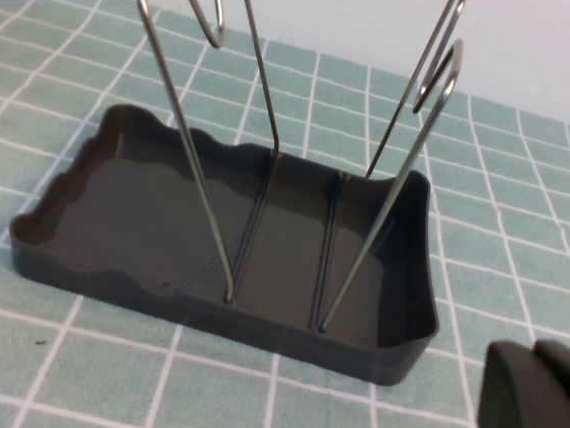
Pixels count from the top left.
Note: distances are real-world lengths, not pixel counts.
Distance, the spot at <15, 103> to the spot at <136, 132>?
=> About 3.5 inches
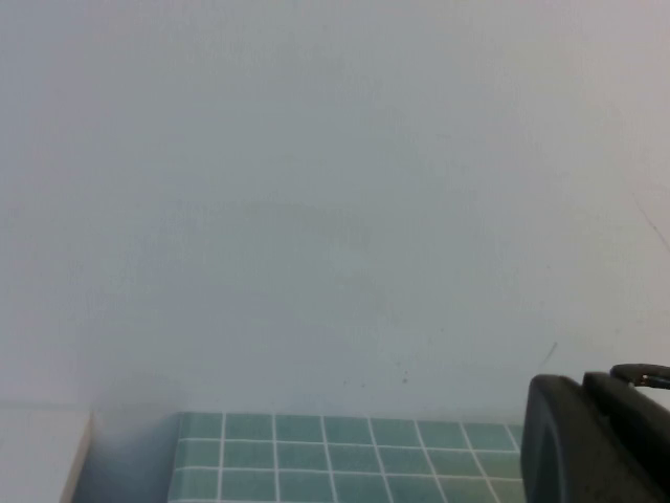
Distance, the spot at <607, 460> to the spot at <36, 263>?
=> About 21.5 inches
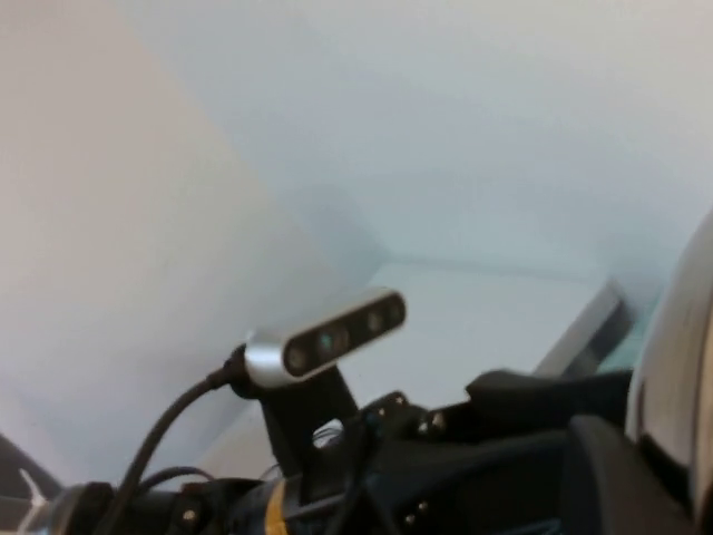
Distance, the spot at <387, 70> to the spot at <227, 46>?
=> About 12.5 inches
